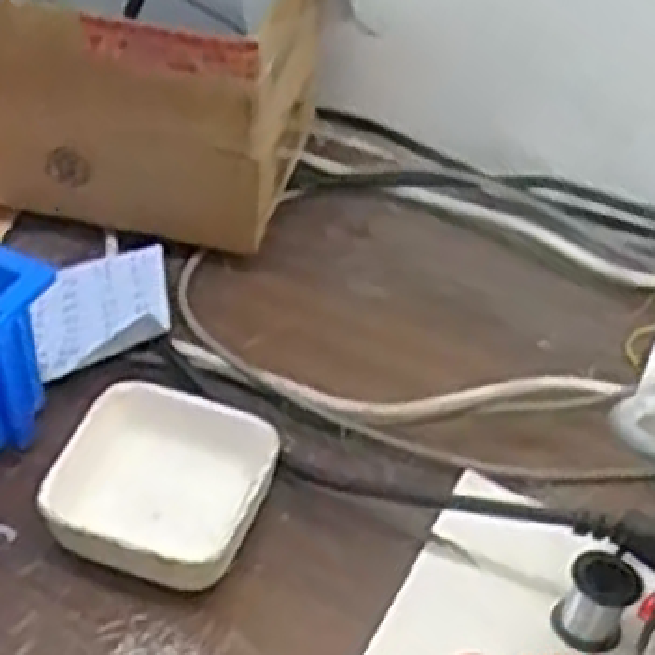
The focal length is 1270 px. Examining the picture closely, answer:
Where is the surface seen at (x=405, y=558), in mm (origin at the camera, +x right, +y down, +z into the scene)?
(33, 96, 529)

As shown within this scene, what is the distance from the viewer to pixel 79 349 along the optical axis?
598 mm

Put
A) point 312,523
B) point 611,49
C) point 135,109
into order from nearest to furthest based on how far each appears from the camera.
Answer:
point 312,523 → point 135,109 → point 611,49

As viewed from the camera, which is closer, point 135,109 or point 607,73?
point 135,109

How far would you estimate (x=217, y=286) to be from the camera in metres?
0.645

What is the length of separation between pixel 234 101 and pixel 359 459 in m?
0.169

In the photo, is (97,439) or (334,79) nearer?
(97,439)

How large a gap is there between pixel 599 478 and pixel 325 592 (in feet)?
0.458

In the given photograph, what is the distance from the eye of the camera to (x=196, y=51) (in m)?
0.576

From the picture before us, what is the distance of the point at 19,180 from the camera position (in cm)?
65.3

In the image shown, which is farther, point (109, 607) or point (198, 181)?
point (198, 181)

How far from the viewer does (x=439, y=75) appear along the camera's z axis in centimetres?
70.2

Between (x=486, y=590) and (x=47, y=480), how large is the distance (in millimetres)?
186

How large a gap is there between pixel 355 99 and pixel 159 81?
15.0 centimetres

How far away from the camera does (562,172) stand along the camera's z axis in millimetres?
702

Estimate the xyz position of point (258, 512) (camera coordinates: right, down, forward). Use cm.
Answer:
(-3.0, 8.0, 54.4)

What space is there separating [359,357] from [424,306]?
1.82 inches

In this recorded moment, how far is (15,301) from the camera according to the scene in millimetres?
516

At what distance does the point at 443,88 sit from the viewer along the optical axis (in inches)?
27.75

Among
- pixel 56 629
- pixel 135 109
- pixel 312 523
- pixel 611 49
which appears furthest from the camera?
pixel 611 49

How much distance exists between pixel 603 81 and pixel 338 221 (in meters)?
0.152

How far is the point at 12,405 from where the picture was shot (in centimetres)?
54.1

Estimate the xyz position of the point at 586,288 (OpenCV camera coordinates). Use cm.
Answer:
(12.9, -1.9, 65.2)
